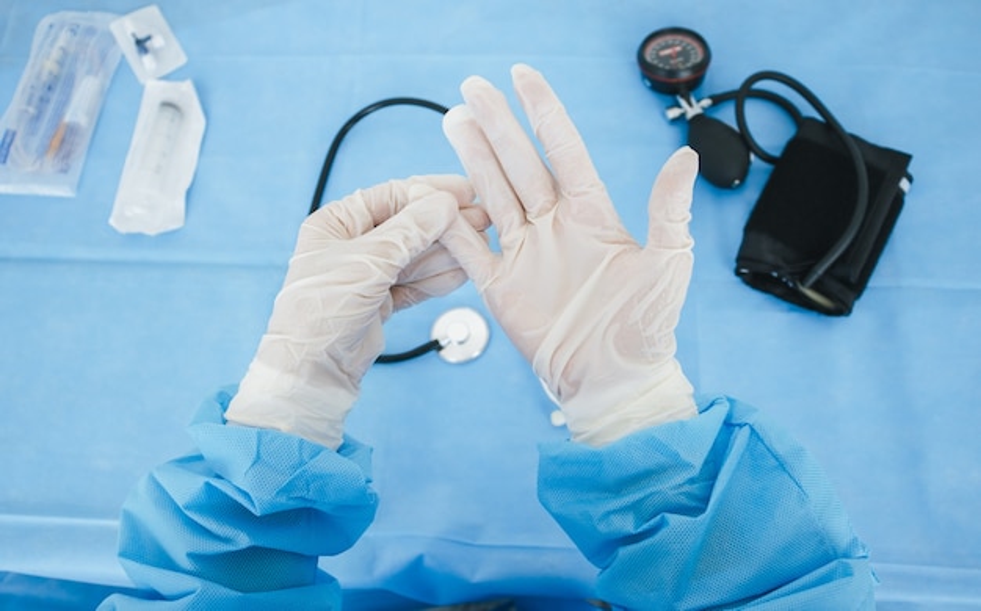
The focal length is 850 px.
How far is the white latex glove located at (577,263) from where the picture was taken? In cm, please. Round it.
About 53 cm from the camera.
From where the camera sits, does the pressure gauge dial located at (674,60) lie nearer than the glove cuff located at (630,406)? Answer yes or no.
no
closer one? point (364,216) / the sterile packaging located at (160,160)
Point (364,216) is closest.
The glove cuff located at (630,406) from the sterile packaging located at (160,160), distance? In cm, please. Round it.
About 43 cm.
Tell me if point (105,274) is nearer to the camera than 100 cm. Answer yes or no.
yes
